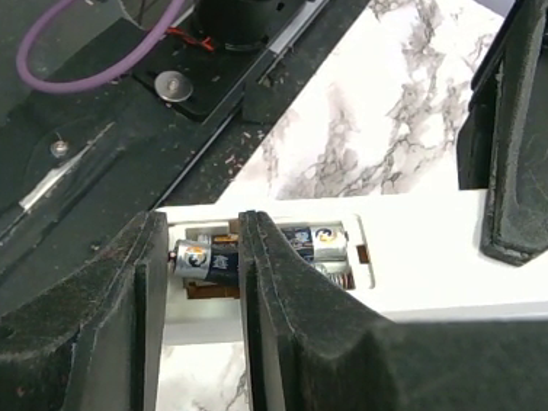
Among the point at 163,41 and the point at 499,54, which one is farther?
the point at 163,41

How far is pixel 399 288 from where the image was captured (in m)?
0.156

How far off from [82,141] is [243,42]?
15.9cm

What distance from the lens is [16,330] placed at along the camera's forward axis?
7.4 centimetres

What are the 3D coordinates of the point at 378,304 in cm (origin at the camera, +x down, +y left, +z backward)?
(2.5, -2.7, -15.4)

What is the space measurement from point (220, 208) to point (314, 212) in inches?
1.07

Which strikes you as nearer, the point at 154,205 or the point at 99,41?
the point at 154,205

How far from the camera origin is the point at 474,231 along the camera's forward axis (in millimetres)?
164

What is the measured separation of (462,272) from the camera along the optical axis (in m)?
0.159

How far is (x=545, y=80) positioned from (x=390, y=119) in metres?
0.314

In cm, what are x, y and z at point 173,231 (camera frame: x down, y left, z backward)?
(0.7, 2.8, -15.8)

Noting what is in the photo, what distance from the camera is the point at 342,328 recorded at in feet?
0.251

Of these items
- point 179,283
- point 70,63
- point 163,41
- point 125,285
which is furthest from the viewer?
point 163,41

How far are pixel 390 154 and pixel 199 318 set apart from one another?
349 mm

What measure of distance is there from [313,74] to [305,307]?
0.432 meters

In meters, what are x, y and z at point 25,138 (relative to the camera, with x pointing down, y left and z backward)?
(-0.046, 0.172, -0.379)

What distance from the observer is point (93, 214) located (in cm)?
37.1

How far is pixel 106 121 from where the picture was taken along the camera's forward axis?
0.404m

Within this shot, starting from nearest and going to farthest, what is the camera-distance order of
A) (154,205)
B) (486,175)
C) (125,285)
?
1. (125,285)
2. (486,175)
3. (154,205)

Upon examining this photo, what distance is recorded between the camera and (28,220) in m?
0.354

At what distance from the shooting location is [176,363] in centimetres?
34.3

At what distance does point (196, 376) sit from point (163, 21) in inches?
8.57
